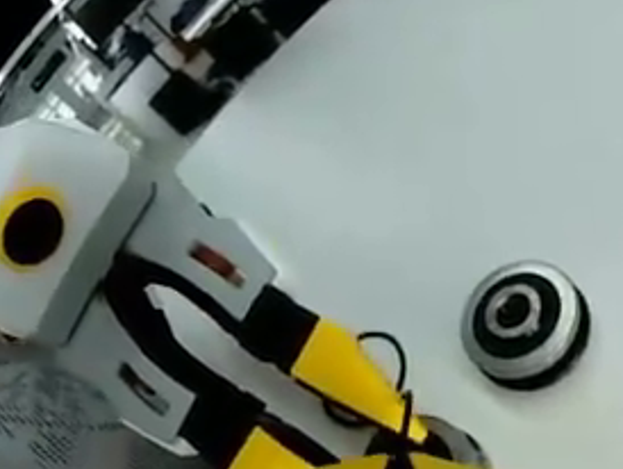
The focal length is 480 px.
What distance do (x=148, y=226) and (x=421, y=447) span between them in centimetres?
12.1

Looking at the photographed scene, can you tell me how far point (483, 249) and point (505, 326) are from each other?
57 millimetres

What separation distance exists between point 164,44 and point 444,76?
3.868 metres

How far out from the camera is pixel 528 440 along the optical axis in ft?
0.441

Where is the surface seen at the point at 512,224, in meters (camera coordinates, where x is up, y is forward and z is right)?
(0.004, 0.191, 0.085)

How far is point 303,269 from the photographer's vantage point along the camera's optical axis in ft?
0.901

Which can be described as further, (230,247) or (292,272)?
(292,272)

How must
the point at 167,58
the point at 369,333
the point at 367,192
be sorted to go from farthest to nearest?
the point at 167,58 > the point at 367,192 > the point at 369,333

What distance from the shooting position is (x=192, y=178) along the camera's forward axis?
51.9cm

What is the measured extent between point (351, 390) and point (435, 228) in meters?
0.106

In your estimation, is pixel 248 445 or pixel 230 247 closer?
pixel 248 445

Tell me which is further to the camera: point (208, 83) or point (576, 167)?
point (208, 83)

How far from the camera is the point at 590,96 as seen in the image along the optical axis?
0.657 ft

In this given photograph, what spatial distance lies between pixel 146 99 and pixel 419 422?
383.7 cm

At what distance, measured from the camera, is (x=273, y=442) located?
5.52 inches

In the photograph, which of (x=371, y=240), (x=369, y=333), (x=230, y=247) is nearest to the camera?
(x=230, y=247)

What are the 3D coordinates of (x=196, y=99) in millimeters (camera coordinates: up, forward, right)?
(1036, 3603, -924)

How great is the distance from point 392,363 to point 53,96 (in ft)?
17.151

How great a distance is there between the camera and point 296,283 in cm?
27.1

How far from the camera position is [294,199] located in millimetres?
329

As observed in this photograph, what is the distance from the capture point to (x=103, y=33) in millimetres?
3132

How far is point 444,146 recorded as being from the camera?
0.832 ft

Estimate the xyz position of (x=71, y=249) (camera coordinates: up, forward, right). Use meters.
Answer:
(-0.005, 0.146, -0.080)
